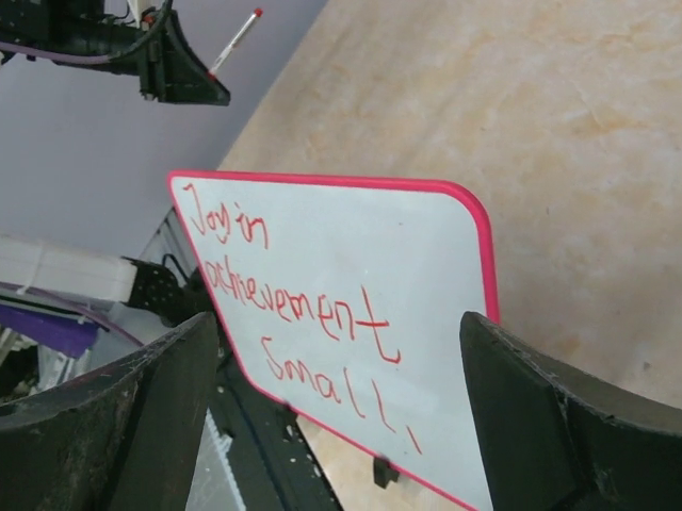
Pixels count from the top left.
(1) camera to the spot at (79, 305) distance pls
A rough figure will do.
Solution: 0.90 m
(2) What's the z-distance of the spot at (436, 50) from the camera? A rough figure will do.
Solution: 0.59 m
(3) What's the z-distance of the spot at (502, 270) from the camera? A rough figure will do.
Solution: 0.44 m
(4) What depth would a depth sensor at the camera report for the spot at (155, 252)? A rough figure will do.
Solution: 0.93 m
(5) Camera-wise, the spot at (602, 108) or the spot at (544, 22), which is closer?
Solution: The spot at (602, 108)
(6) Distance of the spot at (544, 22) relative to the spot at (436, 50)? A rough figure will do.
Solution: 0.14 m
